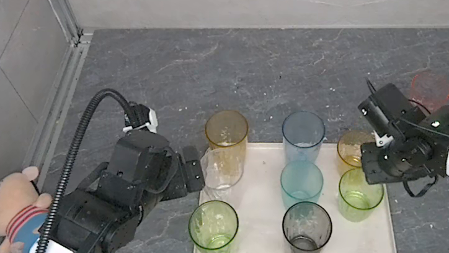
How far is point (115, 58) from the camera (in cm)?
117.8
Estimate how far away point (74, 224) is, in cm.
49.4
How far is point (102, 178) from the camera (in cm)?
55.2
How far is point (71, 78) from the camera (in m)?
1.16
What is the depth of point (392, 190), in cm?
94.1
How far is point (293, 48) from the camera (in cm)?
119.5
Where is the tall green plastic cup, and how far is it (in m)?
(213, 232), 0.851 m
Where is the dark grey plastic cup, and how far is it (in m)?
(307, 227), 0.719 m
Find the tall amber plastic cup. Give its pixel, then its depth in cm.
(226, 147), 86.0 cm
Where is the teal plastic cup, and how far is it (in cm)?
(300, 180), 91.7 cm
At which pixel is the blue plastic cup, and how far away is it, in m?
(304, 129), 0.903 m
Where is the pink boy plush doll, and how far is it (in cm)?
(1, 212), 84.1 cm
